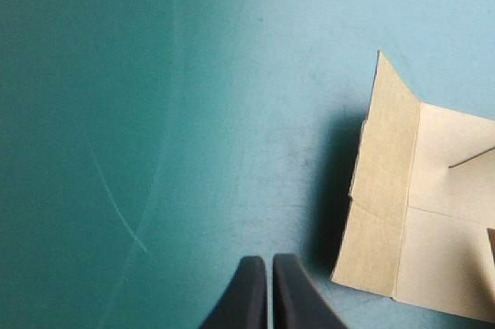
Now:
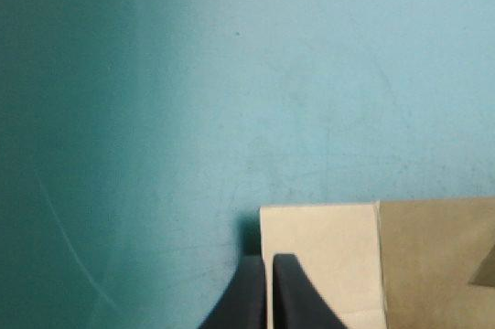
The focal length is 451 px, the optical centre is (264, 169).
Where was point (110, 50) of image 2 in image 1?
[150, 30]
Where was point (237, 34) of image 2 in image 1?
[263, 15]
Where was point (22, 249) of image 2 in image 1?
[70, 194]
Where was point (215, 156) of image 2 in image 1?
[238, 123]
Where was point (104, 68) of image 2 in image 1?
[144, 45]
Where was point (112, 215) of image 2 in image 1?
[145, 170]
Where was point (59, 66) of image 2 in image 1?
[107, 43]
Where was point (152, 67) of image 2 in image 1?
[185, 44]
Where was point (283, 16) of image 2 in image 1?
out of view
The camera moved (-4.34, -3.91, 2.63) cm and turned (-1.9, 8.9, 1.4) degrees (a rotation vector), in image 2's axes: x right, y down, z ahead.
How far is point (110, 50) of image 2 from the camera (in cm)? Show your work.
Same point in image 1: (150, 30)
Lens distortion: small
Corrected for the turn = (150, 30) rotated by (1.9, -8.9, -1.4) degrees = (66, 9)
Parallax in x = 66 − 110 = -44 px
Pixels from centre = 66 − 264 = -198 px
Depth = (focal length × move right − pixels from centre × move ahead) / parallax = (451 × (-4.34) − (-198) × 2.63) / (-44) = (-1957.34 − (-520.74)) / (-44) = -1436.6 / (-44) = 32.6 cm
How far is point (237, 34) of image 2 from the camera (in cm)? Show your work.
Same point in image 1: (263, 15)
Lens distortion: small
Corrected for the turn = (263, 15) rotated by (1.9, -8.9, -1.4) degrees = (188, -3)
Parallax in x = 188 − 237 = -49 px
Pixels from centre = 188 − 264 = -76 px
Depth = (focal length × move right − pixels from centre × move ahead) / parallax = (451 × (-4.34) − (-76) × 2.63) / (-49) = (-1957.34 − (-199.88)) / (-49) = -1757.46 / (-49) = 35.9 cm
